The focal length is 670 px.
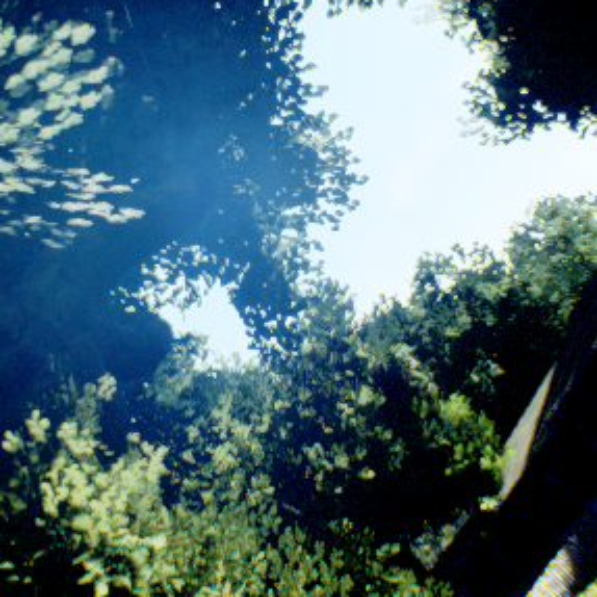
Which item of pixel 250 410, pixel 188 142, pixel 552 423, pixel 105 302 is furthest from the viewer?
pixel 250 410

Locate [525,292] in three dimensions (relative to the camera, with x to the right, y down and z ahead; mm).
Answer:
(18357, -964, 55918)

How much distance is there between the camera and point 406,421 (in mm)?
46915

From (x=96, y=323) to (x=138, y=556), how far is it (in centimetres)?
959

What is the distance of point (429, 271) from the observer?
58.3 m

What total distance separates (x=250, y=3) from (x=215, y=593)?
1356 centimetres

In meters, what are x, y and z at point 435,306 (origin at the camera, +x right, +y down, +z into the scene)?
(10.60, 0.23, 53.39)

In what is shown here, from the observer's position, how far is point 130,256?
17362 millimetres

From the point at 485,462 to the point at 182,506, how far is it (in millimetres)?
39249

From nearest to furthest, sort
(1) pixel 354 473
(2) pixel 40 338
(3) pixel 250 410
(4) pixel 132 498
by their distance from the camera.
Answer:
(4) pixel 132 498
(2) pixel 40 338
(1) pixel 354 473
(3) pixel 250 410

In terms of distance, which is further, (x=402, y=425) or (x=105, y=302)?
(x=402, y=425)

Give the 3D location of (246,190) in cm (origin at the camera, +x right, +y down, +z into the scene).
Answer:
(-227, -479, 2824)

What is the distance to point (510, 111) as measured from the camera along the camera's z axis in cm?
3404

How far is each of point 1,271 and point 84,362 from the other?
7.19 metres

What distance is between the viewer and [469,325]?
53.6 meters

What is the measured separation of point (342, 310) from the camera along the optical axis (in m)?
49.7

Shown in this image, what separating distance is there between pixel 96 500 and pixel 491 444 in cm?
4269

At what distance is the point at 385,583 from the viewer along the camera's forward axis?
75.8 feet

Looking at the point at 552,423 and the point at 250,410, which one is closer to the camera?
the point at 552,423

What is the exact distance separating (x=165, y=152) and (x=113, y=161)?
359cm

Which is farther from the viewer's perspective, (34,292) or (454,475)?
(454,475)

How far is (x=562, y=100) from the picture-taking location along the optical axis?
3921cm

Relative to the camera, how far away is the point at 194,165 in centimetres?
1952
